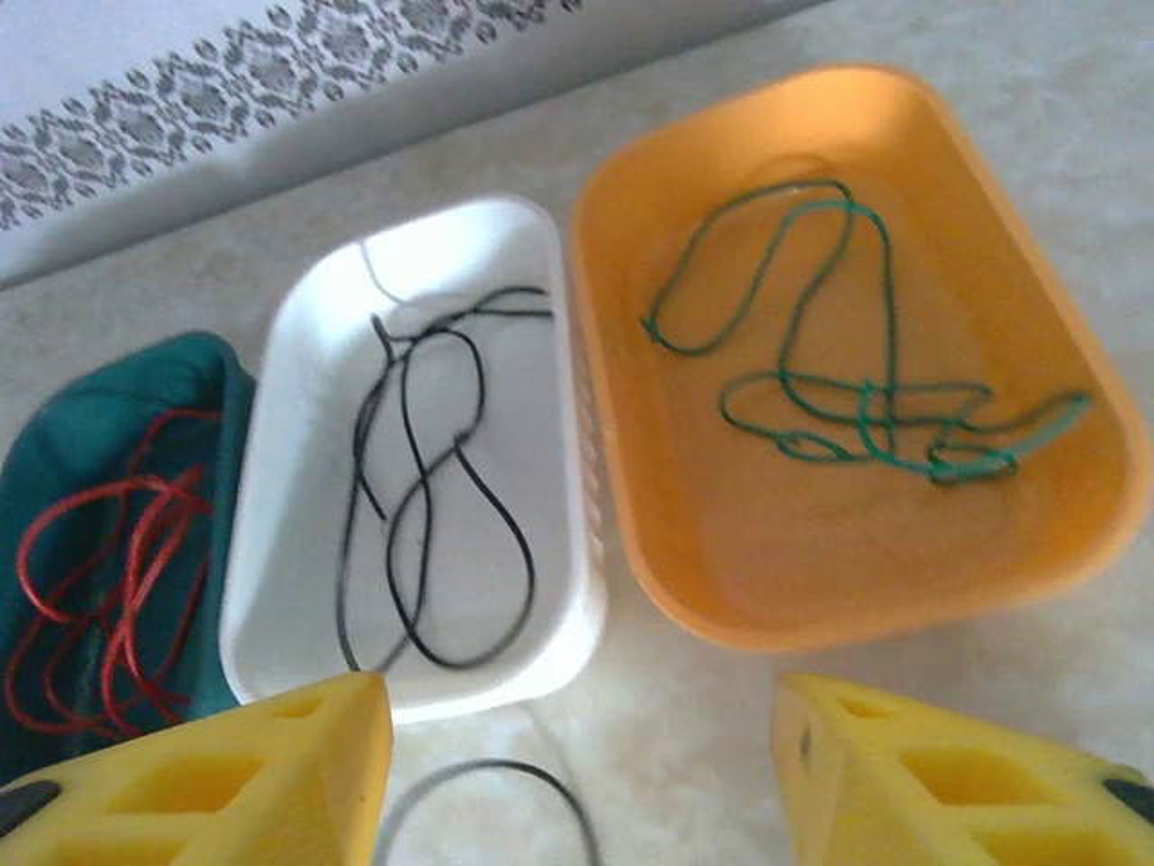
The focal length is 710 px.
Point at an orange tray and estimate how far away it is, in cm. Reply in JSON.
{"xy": [770, 551], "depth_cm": 29.2}
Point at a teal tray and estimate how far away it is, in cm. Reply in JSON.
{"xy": [78, 442], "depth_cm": 42.6}
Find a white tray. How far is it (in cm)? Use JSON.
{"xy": [482, 244], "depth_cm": 36.9}
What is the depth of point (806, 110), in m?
0.326
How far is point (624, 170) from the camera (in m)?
0.337
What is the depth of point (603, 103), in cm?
45.7
